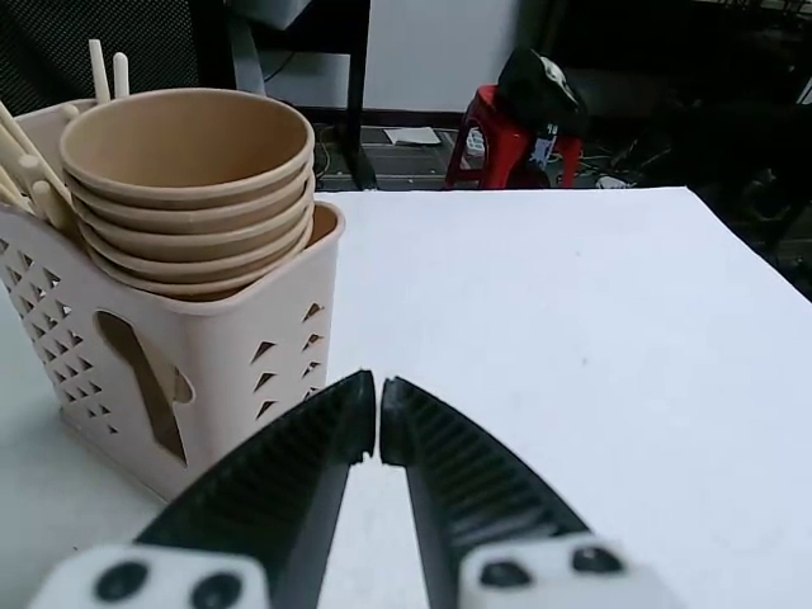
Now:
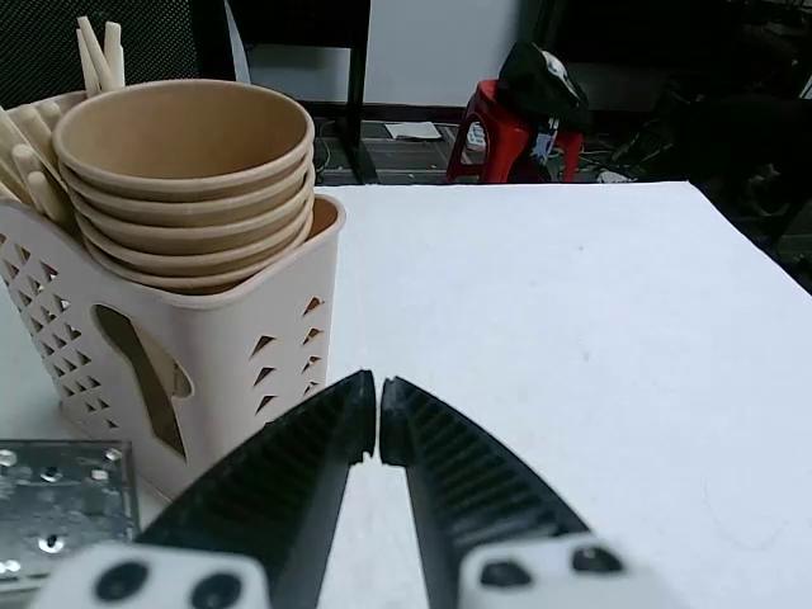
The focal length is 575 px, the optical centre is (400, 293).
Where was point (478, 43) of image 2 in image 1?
[477, 49]
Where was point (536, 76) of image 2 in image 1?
[534, 82]
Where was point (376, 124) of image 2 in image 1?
[375, 130]
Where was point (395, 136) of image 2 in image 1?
[394, 141]
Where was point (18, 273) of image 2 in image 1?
[20, 279]
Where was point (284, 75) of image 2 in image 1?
[284, 81]
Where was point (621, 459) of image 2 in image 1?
[619, 464]
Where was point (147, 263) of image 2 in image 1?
[149, 270]
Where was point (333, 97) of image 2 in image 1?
[332, 102]
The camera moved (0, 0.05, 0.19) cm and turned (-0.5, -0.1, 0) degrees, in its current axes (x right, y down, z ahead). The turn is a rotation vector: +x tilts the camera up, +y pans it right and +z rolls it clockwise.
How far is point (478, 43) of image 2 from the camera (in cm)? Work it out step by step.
In image 1: (477, 49)
Lens distortion: small
Without the rotation = (477, 49) rotated by (0.5, 0.1, 0) degrees = (478, 43)
Parallax in x = 478 - 478 = 0 px, too small to triangulate
Depth by eye ≈ 153.9 cm
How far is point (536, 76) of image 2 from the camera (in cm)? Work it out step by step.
In image 1: (534, 82)
Lens distortion: small
Without the rotation = (534, 82) rotated by (0.5, 0.1, 0) degrees = (535, 76)
Parallax in x = 535 - 536 = -1 px, too small to triangulate
Depth by eye ≈ 103.5 cm
